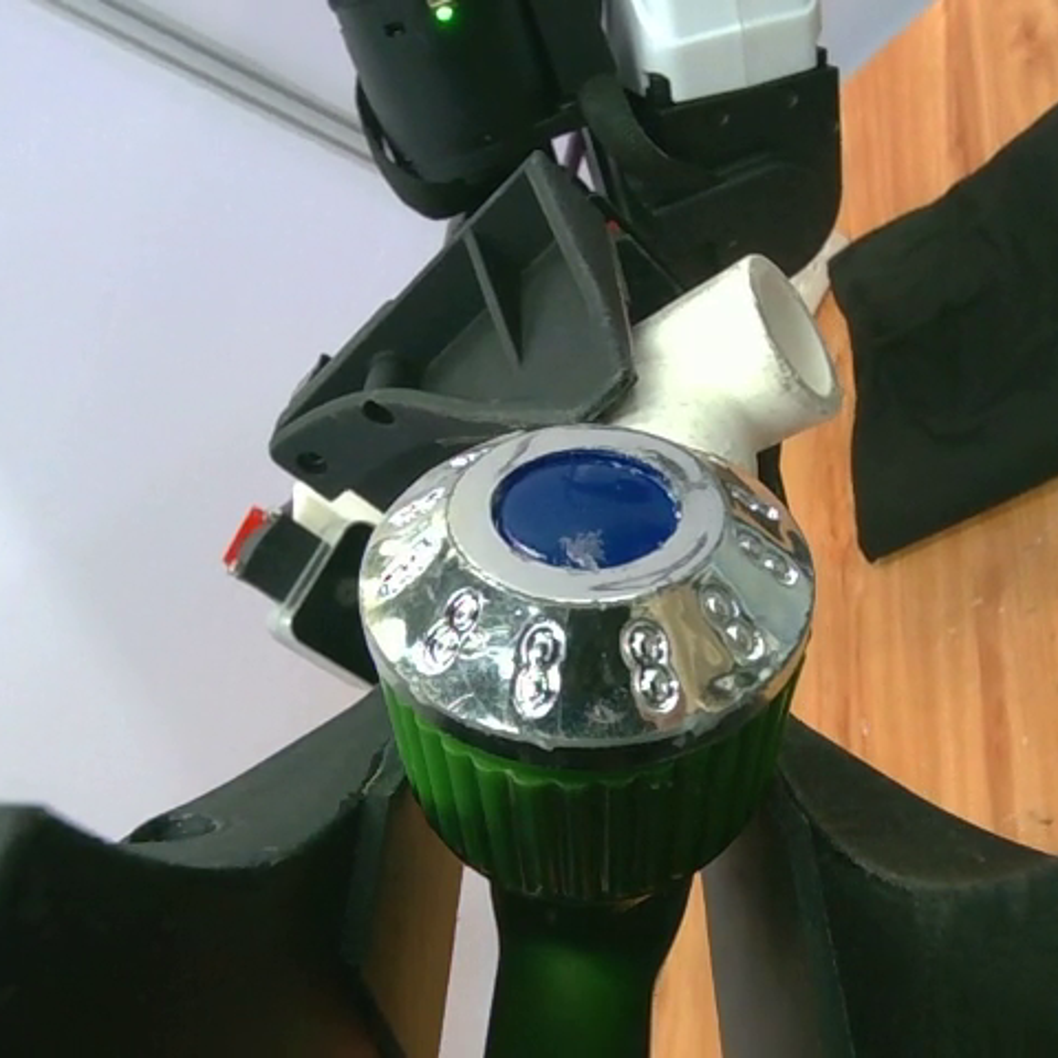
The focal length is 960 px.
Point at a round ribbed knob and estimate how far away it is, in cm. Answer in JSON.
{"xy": [587, 583], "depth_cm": 7.3}
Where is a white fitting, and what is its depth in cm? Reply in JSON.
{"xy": [737, 375], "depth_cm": 16.0}
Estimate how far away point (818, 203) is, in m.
0.29
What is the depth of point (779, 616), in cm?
7.6
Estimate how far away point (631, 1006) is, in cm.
9.2
